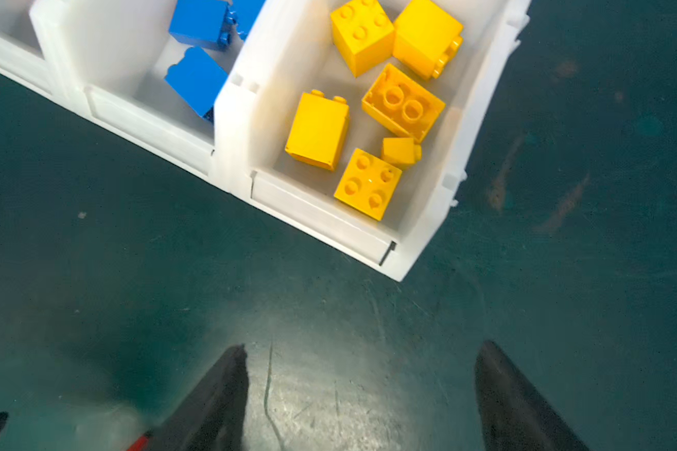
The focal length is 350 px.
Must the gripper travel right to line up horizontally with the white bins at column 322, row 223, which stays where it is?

No.

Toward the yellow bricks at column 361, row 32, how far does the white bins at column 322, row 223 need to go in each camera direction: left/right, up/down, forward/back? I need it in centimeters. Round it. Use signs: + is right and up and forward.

(+2, +12, +2)

